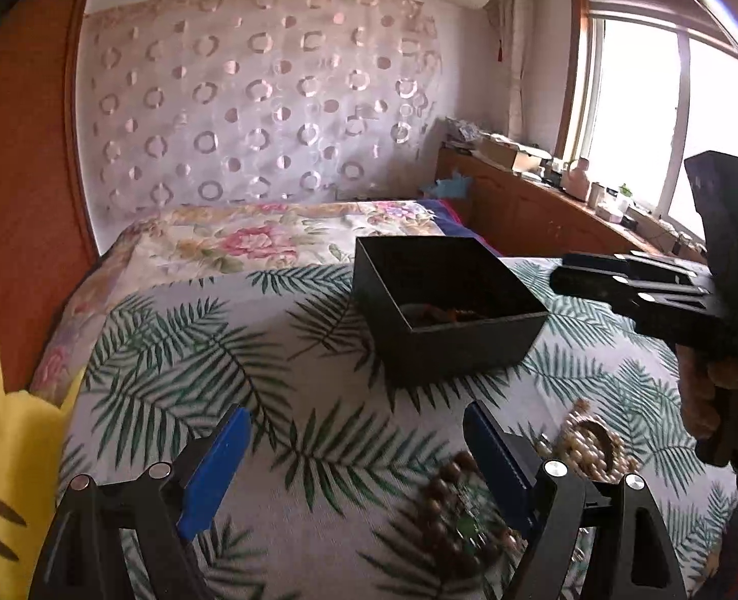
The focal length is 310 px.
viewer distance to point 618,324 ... 1.1ft
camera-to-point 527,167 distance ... 5.1ft
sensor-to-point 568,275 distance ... 0.5ft
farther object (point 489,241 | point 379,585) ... point 489,241
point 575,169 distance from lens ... 4.4ft
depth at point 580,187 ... 4.4ft
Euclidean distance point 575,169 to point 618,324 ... 4.9ft
